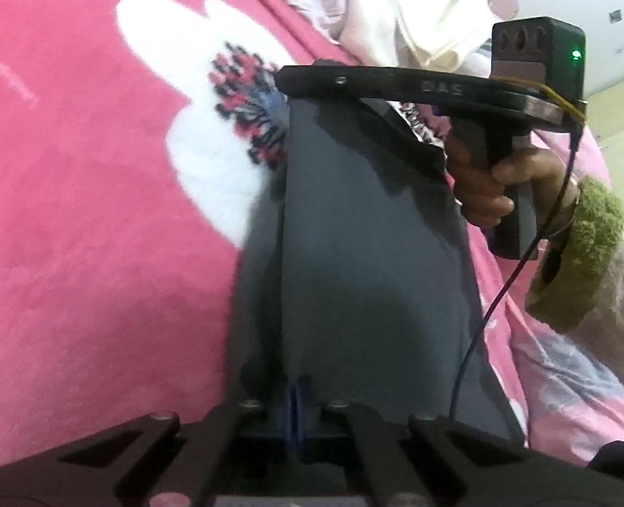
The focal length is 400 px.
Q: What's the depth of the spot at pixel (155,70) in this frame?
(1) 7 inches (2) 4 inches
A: 1
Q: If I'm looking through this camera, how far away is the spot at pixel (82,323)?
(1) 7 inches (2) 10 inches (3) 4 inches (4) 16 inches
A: 3
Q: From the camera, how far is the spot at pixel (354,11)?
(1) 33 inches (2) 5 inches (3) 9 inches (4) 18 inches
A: 4
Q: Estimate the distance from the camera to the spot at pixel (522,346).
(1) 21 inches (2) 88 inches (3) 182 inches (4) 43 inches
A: 1
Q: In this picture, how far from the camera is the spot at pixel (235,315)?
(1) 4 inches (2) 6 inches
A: 2
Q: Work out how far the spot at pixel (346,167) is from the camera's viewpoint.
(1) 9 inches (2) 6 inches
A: 1
